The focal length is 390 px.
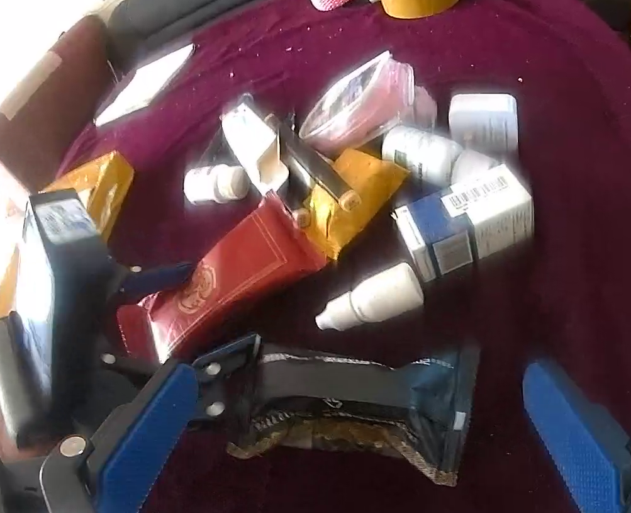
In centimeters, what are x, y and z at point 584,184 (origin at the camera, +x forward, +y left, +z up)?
(20.7, -17.5, 4.8)

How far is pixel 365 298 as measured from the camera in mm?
213

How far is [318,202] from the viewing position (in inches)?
10.15

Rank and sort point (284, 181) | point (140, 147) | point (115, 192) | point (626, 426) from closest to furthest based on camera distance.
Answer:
point (626, 426) < point (284, 181) < point (115, 192) < point (140, 147)

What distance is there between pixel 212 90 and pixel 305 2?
0.237m

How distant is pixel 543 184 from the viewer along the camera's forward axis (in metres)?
0.220

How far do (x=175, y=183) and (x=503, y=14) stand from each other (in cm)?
41.4

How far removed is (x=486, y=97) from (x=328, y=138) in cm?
11.7

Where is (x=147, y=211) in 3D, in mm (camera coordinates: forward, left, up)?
(402, 188, 49)

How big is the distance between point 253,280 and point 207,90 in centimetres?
37.5

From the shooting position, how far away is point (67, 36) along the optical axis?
1.354 m

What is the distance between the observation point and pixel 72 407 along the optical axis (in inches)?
5.98

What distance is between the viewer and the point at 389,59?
24.7 cm

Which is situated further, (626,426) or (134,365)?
(134,365)

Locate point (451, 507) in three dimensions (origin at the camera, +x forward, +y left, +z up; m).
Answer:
(0.155, -0.064, -0.126)

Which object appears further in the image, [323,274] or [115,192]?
[115,192]

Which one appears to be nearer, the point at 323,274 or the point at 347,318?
the point at 347,318

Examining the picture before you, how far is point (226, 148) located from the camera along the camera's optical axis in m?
0.367

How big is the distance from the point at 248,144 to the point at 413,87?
0.143m

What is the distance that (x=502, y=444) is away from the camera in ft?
0.525

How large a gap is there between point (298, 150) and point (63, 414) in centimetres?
23.2

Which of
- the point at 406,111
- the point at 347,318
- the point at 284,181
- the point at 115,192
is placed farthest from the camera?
the point at 115,192

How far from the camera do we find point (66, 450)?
68mm
